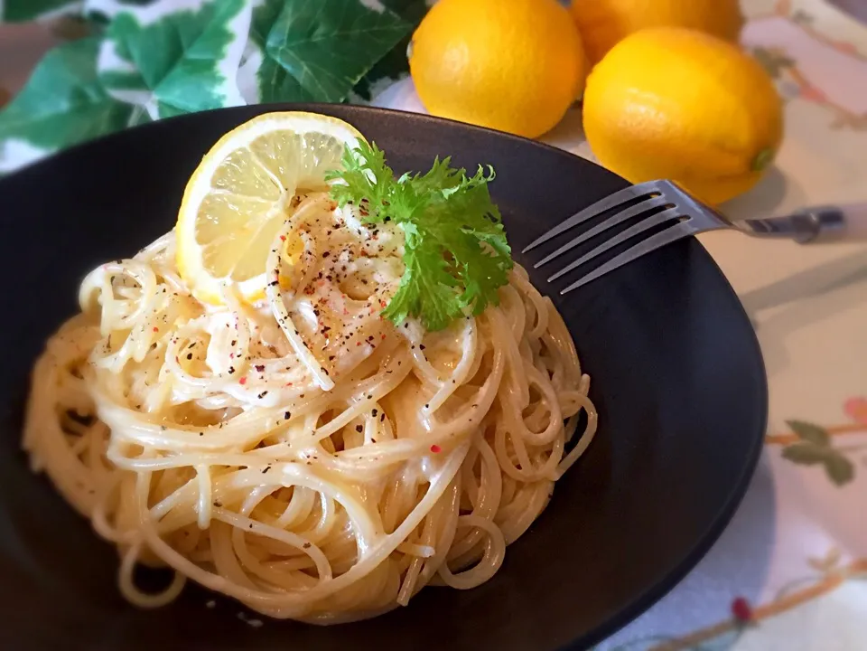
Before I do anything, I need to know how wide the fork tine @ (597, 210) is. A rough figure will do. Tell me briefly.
Probably around 3 millimeters.
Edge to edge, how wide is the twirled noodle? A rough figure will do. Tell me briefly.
It's about 152 millimeters across.
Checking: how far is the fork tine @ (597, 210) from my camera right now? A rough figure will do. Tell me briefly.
Approximately 313 millimeters.
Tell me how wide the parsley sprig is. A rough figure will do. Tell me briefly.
That'd be about 46 millimeters.
